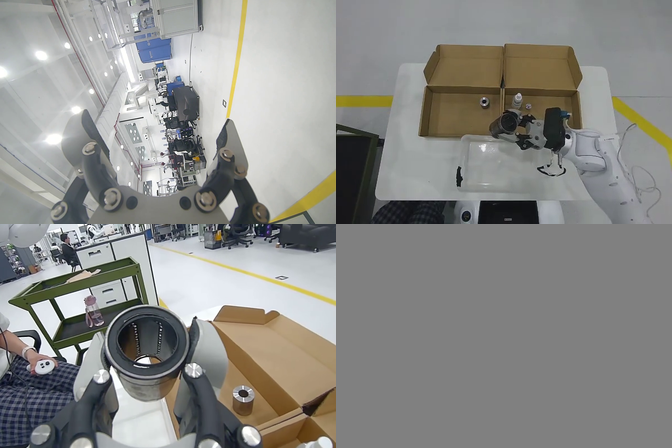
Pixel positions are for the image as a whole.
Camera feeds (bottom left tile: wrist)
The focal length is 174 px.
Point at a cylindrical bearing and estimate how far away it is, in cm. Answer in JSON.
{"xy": [149, 384], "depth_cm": 10.0}
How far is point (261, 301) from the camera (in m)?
1.817
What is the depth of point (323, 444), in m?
0.162
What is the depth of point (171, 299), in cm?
237.6
